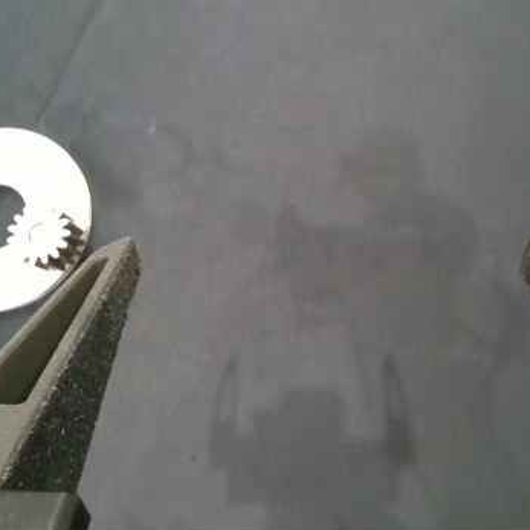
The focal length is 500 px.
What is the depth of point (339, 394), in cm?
32.8
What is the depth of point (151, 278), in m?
0.348
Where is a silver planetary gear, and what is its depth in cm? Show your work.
Location: (45, 237)
Edge pixels: (34, 265), (57, 211)
Span in the image = √((57 - 34)² + (265 - 211)²) = 59 px
Real span ≈ 3.7 cm
Distance from the camera = focal length × real span / span in the image = 500 × 3.7 / 59 = 31.4 cm
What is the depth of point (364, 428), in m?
0.324
